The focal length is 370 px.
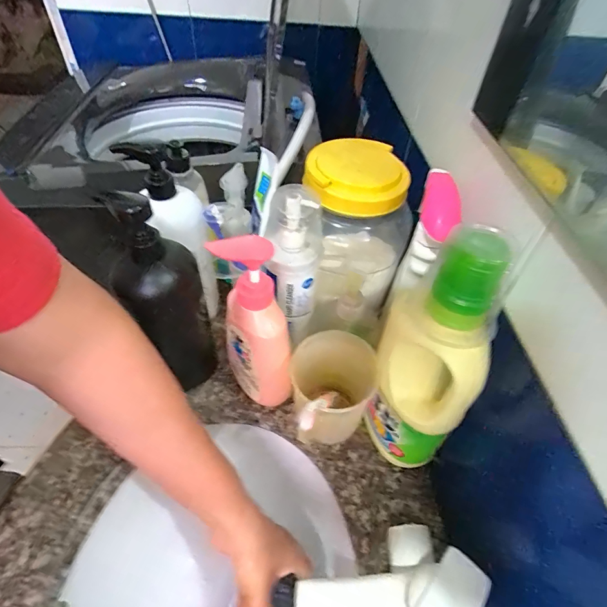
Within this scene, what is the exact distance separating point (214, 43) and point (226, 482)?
3.338 feet

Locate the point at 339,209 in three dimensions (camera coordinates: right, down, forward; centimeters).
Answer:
(4.0, -10.3, 40.7)

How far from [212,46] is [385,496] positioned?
1.049 metres

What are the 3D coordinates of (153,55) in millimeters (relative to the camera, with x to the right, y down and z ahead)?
(-395, -652, 976)

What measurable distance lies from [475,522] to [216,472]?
0.850 feet

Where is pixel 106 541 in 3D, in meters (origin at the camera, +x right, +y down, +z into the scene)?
(-0.222, 0.269, 0.420)

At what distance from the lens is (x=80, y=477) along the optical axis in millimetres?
393

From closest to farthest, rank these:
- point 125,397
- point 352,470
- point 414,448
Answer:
1. point 125,397
2. point 414,448
3. point 352,470

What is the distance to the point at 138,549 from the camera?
43.2cm

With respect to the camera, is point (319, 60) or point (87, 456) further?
point (319, 60)

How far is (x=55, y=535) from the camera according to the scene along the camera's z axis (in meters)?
0.359

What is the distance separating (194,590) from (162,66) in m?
1.124

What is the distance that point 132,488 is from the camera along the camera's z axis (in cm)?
44.4

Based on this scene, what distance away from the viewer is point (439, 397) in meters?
0.323

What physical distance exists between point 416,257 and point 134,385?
290mm

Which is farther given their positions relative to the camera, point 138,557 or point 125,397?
point 138,557

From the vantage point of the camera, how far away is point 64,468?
0.398m

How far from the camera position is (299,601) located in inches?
11.69

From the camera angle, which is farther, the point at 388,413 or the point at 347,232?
the point at 347,232

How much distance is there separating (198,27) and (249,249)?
929mm

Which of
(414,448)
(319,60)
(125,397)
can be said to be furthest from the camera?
(319,60)

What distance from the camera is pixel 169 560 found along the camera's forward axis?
439 mm

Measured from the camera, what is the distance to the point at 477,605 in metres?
0.263
